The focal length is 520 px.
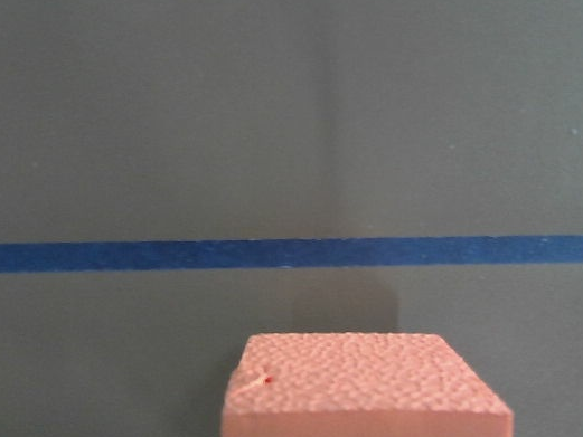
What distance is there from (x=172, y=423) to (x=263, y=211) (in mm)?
79

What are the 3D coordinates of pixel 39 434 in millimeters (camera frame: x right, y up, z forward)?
(-85, -73, 182)

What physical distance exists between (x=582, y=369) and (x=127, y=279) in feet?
0.537

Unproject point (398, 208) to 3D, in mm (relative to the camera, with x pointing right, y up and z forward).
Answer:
(37, 4, 179)

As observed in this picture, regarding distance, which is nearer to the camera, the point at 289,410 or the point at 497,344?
the point at 289,410

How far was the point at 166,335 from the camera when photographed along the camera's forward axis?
181mm

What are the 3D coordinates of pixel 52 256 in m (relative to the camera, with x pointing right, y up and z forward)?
(-0.080, -0.013, 0.178)

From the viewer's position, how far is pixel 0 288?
0.586 ft

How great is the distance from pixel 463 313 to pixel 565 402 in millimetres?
50

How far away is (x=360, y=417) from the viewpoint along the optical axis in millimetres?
110

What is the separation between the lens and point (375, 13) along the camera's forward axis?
17.4 centimetres

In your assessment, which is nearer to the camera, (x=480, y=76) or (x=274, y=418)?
(x=274, y=418)

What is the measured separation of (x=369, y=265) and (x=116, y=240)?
0.086 meters

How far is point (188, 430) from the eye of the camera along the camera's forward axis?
0.602 ft

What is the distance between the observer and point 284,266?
0.180 m

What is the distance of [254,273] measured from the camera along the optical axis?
180 mm

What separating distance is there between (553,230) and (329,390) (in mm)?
110

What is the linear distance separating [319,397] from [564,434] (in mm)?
122

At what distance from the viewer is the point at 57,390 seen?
7.14 inches

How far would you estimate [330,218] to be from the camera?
17.9 cm

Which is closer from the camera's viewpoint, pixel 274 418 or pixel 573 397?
pixel 274 418
